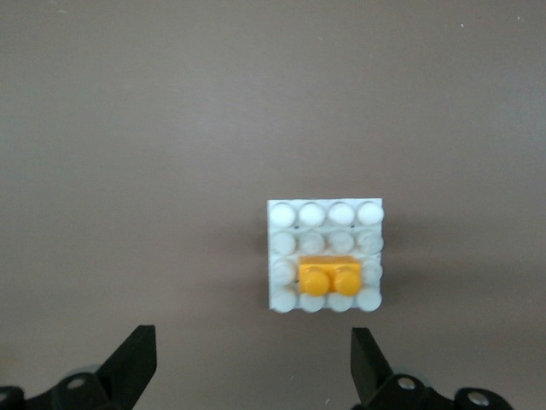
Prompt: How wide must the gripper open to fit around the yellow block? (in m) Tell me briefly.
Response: About 0.037 m, judging by the image.

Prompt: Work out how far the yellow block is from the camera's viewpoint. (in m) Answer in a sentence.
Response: The yellow block sits about 0.330 m away.

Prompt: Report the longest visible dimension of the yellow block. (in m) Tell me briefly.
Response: Best guess, 0.062 m.

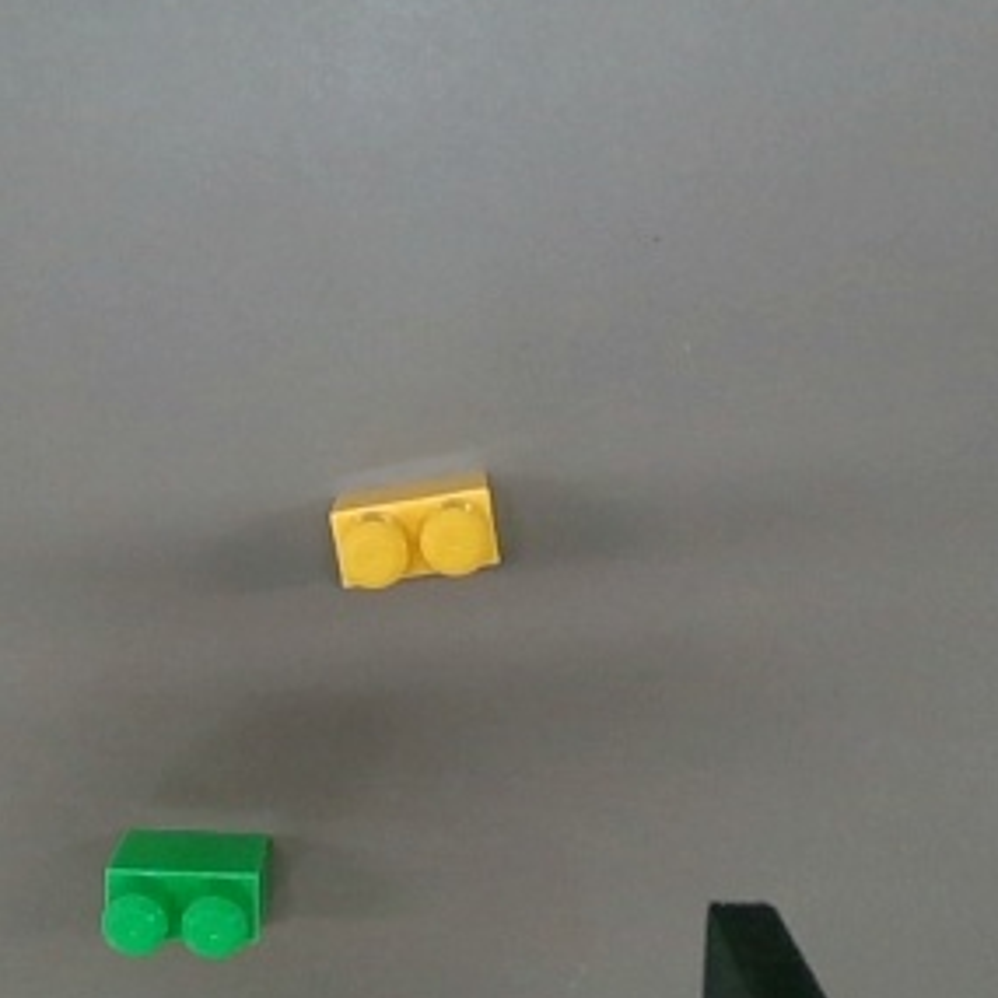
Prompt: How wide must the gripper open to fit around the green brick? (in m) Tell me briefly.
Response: About 0.064 m, judging by the image.

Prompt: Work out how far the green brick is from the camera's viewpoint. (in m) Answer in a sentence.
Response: The green brick sits about 0.548 m away.

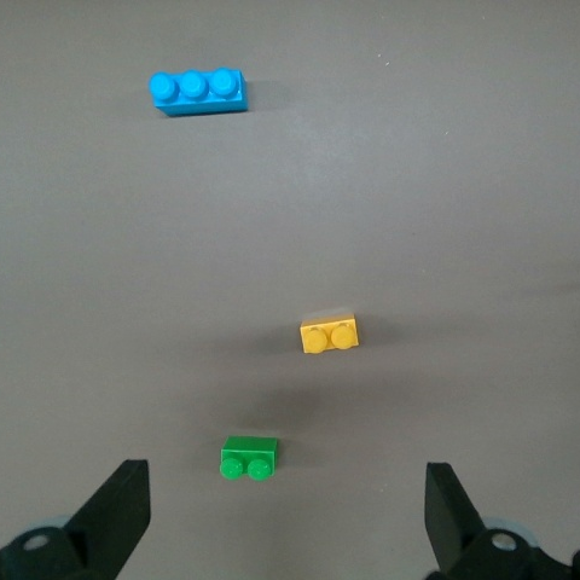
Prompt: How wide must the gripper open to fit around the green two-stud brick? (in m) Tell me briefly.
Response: About 0.064 m, judging by the image.

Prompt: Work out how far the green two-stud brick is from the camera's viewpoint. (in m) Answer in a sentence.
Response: The green two-stud brick sits about 0.548 m away.

